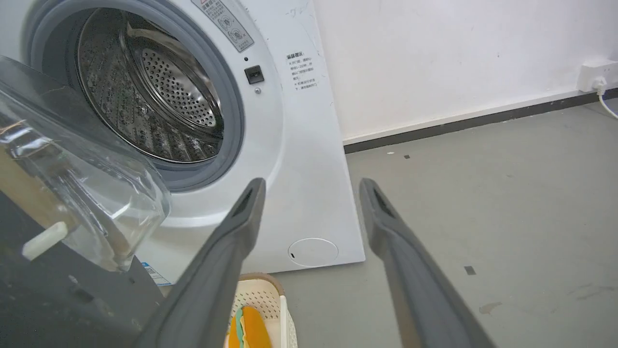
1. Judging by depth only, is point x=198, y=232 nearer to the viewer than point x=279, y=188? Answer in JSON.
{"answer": false}
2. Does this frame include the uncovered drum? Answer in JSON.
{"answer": true}
